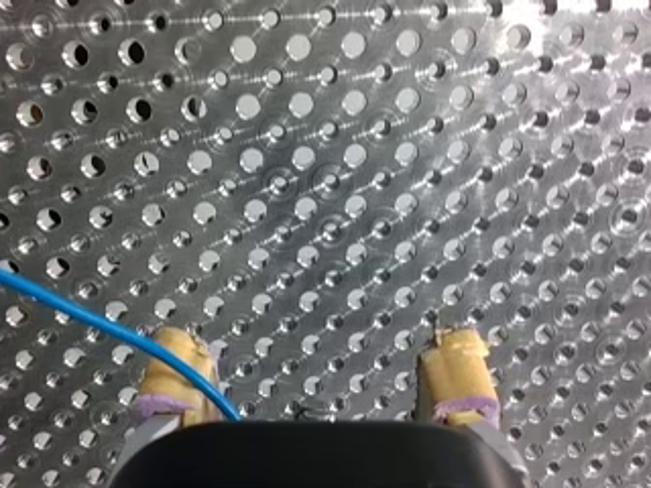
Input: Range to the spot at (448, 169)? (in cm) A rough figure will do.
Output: 24 cm
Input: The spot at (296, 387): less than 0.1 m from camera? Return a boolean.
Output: false
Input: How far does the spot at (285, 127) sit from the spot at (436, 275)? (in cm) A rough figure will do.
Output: 9 cm
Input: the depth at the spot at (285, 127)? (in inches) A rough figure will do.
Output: 9 in
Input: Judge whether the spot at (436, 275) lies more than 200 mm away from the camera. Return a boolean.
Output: true
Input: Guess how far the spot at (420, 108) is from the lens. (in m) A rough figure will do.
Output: 0.23 m
